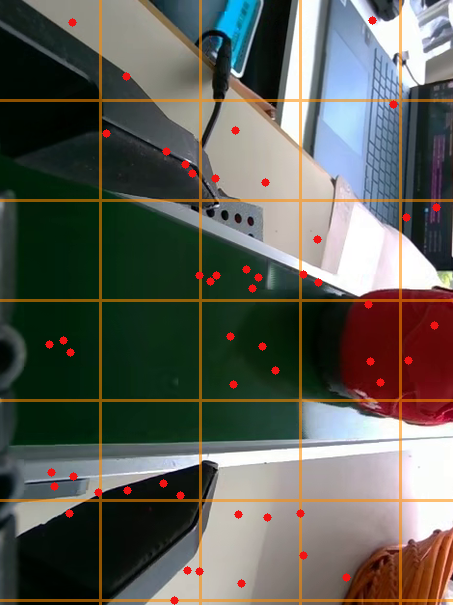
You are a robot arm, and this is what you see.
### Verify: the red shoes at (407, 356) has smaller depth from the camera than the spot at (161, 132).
No.

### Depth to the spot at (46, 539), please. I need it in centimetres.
7.0

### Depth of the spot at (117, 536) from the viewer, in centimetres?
7.1

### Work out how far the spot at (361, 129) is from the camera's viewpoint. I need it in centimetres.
53.4

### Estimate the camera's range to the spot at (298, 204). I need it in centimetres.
29.4

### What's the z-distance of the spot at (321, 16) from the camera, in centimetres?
49.7

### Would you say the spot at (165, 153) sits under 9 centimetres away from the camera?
Yes.

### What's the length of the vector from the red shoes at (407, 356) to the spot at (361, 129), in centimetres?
47.7

